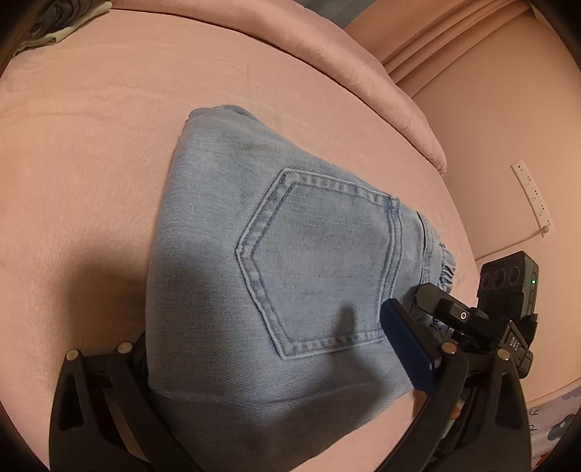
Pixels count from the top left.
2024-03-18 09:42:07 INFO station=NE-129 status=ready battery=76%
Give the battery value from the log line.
76%
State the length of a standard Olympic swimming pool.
50 metres
Point column 311, row 395 — depth? Use cm.
9 cm
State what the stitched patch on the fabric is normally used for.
Holding small items
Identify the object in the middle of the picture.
It is a folded blue denim garment.
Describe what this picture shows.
A folded piece of blue denim clothing with a stitched pocket lies on a beige surface, with black gripper parts along the bottom and right edges.
What's the camera's distance to the light blue pants at column 291, row 261? Use cm.
11 cm
Let me know whether the back pocket at column 319, row 261 is farther from the camera than 6 cm.
yes
